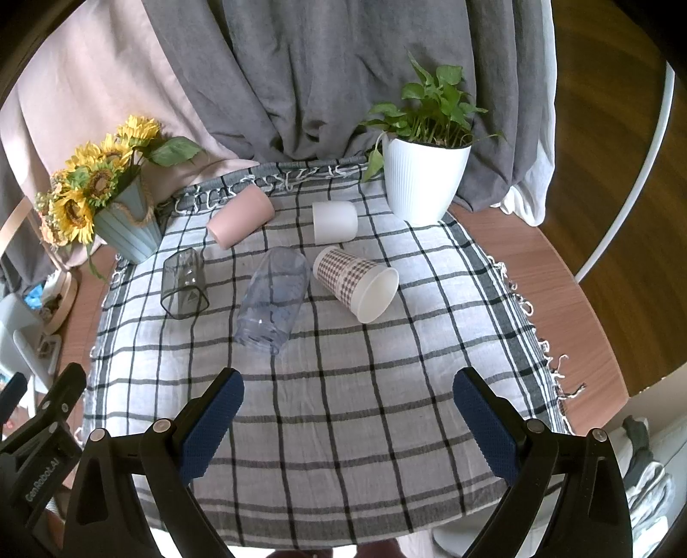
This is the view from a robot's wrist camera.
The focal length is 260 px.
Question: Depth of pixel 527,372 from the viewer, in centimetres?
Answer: 27.4

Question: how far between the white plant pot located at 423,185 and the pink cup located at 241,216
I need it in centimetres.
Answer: 29.0

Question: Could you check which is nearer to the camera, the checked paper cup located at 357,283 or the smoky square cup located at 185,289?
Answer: checked paper cup

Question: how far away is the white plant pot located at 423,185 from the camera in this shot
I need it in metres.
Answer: 0.361

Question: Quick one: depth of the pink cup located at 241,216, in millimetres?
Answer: 392

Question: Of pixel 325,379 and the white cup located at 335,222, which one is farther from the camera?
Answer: white cup located at 335,222

